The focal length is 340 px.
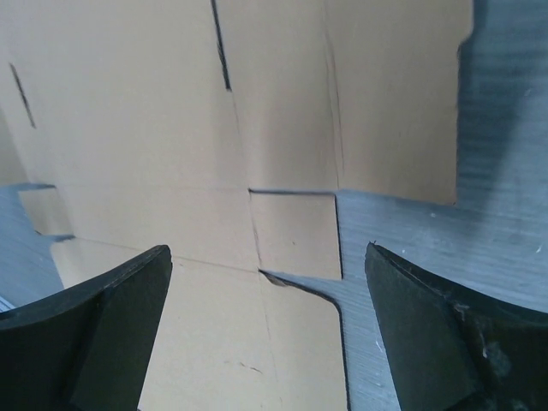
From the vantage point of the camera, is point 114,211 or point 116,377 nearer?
point 116,377

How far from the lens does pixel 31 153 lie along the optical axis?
1.168ft

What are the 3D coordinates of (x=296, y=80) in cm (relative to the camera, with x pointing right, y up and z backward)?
(1.4, 6.5, -17.0)

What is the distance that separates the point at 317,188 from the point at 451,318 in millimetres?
115

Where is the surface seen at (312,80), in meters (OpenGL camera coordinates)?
(0.022, 0.064, -0.166)

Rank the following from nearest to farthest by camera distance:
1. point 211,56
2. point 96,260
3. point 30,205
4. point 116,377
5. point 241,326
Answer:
point 116,377 < point 211,56 < point 241,326 < point 96,260 < point 30,205

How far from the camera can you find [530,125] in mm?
127

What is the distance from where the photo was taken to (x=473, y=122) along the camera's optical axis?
0.446 feet

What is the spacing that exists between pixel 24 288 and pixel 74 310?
0.58 meters

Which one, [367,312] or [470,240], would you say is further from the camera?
[367,312]

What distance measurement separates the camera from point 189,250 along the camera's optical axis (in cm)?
26.4

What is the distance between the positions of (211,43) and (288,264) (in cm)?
13.9

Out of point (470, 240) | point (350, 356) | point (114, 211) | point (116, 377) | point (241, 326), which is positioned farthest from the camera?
point (114, 211)

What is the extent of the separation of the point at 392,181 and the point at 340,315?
91 mm

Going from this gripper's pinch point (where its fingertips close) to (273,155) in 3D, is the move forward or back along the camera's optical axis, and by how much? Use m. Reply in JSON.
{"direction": "forward", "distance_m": 0.044}

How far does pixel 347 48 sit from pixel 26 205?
1.411ft

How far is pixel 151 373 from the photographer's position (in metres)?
0.38

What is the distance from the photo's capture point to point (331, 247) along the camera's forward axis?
19.3 centimetres

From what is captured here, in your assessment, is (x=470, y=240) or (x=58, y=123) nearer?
(x=470, y=240)

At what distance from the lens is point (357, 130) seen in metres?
0.16

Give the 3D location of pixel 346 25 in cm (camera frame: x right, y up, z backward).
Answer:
(3.4, 8.2, -14.9)

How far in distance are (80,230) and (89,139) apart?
0.12 metres

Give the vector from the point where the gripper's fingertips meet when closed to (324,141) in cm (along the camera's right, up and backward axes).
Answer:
(3.0, 5.3, -2.4)

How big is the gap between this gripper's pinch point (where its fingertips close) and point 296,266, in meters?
0.07

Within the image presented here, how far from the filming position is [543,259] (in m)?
0.14

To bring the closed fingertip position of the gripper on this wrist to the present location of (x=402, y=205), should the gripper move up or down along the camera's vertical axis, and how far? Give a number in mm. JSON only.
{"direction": "up", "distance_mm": 20}

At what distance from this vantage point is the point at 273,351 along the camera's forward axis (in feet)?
0.82
